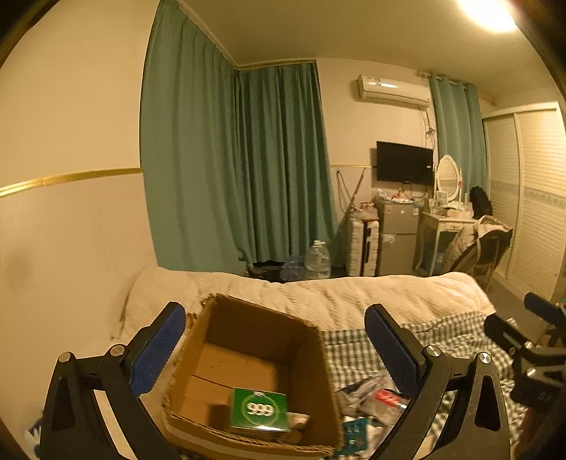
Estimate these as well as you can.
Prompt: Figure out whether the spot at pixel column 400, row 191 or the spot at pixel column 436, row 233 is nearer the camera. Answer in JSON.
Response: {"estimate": "spot at pixel column 436, row 233"}

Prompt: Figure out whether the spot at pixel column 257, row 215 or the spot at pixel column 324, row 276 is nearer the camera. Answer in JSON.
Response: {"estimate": "spot at pixel column 324, row 276"}

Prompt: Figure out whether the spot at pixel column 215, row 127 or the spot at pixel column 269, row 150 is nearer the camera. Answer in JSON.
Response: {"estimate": "spot at pixel column 215, row 127"}

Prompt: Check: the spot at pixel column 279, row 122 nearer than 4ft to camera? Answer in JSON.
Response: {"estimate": false}

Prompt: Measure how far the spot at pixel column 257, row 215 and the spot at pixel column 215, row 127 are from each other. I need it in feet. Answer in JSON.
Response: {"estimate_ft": 3.8}

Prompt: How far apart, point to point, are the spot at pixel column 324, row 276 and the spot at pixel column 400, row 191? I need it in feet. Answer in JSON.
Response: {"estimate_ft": 4.2}

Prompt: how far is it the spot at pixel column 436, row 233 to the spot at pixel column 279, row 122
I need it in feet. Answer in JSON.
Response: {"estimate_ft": 6.8}

